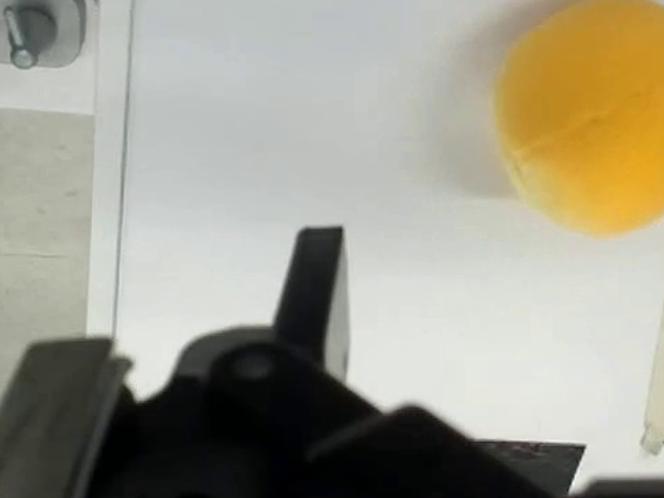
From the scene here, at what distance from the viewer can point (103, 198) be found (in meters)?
0.315

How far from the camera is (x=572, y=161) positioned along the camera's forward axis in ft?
0.870

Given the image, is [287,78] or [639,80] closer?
[639,80]

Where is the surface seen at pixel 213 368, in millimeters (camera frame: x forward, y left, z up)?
(120, 13, -14)

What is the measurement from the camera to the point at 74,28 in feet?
2.178

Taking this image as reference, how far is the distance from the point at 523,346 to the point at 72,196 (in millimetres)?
979

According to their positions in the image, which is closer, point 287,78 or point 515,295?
point 287,78

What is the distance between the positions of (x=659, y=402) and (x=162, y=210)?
0.665ft

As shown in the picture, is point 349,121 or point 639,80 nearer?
point 639,80

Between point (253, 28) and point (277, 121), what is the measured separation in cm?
3.1

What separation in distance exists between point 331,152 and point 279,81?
29 millimetres

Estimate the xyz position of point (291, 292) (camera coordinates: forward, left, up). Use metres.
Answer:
(0.137, 0.005, -0.006)

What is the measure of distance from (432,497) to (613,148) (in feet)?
0.618

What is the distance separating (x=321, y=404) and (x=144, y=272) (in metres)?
0.230

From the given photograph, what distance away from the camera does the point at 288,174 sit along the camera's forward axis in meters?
0.317

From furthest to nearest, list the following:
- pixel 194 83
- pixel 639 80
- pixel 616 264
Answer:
pixel 616 264 → pixel 194 83 → pixel 639 80

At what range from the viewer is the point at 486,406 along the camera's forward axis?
14.90 inches

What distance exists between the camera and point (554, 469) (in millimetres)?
399

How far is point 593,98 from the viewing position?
0.259 m

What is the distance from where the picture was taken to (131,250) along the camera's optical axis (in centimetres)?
33.0

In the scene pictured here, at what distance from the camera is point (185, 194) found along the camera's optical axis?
1.046ft

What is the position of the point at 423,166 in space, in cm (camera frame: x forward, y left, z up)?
(31.8, -2.9, 2.6)

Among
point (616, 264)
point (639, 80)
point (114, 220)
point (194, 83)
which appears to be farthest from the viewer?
point (616, 264)
